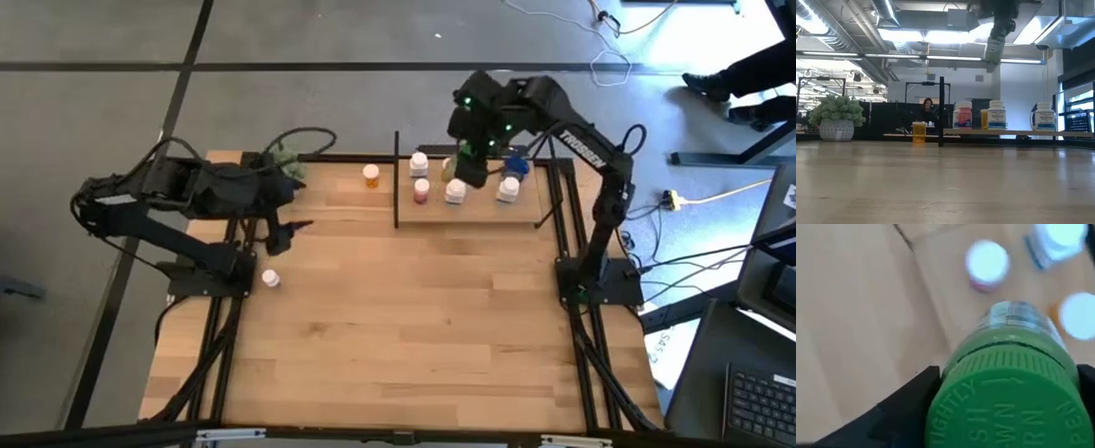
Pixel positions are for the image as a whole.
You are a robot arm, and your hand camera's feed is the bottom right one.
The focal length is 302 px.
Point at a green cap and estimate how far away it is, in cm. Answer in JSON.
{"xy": [1003, 420], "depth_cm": 7.4}
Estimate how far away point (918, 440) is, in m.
0.077
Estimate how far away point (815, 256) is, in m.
0.400
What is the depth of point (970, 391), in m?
0.074
